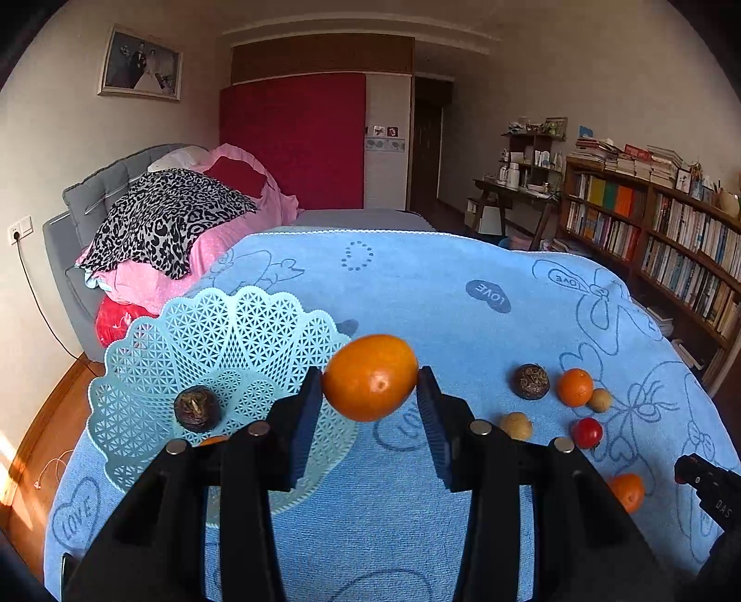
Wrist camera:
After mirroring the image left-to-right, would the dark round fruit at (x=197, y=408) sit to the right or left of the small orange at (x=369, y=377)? Right.
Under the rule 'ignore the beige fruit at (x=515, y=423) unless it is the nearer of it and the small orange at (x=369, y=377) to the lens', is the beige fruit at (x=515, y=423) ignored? Yes.
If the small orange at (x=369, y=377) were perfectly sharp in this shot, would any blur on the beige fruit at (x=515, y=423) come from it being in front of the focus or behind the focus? Behind the focus.
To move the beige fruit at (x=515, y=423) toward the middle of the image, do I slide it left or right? Left.
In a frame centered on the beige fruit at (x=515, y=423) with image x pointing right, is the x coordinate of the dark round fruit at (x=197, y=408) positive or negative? Negative.
